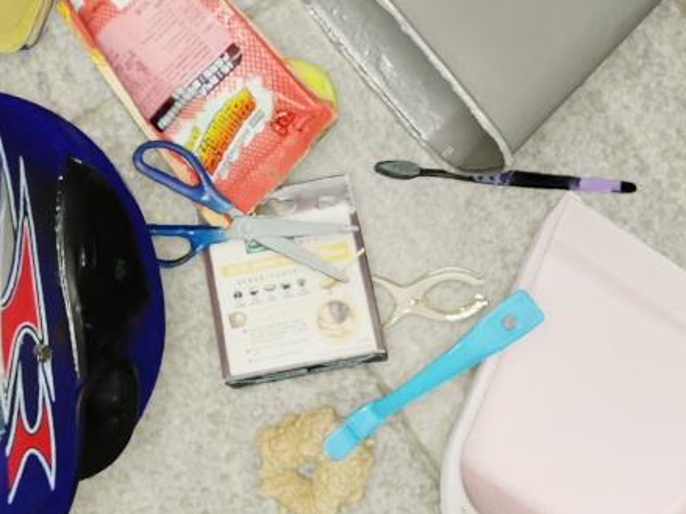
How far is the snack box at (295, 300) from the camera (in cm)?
99.8
